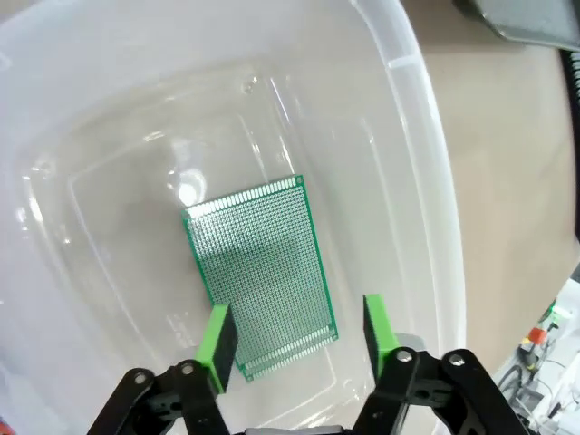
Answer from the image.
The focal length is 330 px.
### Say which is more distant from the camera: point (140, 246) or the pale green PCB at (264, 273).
When point (140, 246) and the pale green PCB at (264, 273) are compared by camera distance, the farther is the pale green PCB at (264, 273).

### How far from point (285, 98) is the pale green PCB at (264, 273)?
Going straight from the pale green PCB at (264, 273) to point (285, 98) covers 11.6 centimetres.

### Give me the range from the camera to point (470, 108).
The depth at point (470, 108) is 27.5 centimetres.

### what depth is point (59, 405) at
Measured from the camera, point (59, 405) is 17.3 centimetres away.

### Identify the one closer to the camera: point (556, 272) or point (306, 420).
In this photo, of point (556, 272) and point (306, 420), the one closer to the camera is point (306, 420).

